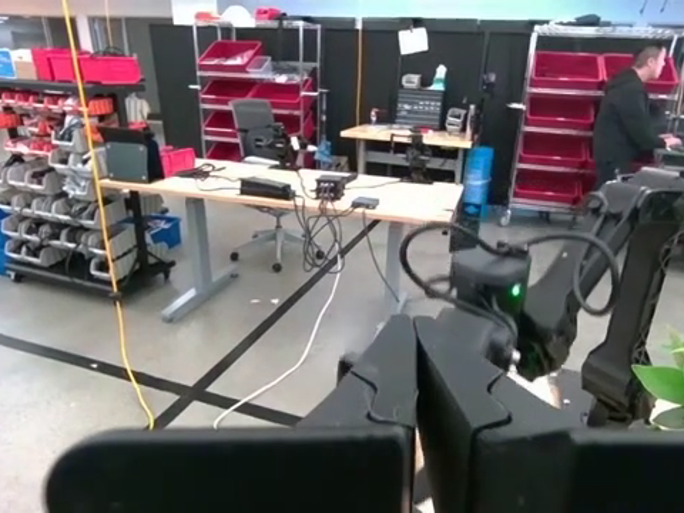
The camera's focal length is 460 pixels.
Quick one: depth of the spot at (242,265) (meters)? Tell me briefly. The z-distance from the camera to the spot at (242,265) is 3.347 meters.
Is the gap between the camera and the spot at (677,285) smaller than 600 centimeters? Yes
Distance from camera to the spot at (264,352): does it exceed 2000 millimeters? Yes
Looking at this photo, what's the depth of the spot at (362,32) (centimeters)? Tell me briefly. Along the camera's viewing axis, the spot at (362,32) is 469.7 centimeters out.
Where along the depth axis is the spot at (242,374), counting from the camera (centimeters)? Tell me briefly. The spot at (242,374) sits 221.8 centimeters from the camera.
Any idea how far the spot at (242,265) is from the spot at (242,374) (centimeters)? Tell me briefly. From the spot at (242,265) to the spot at (242,374) it is 125.4 centimeters.
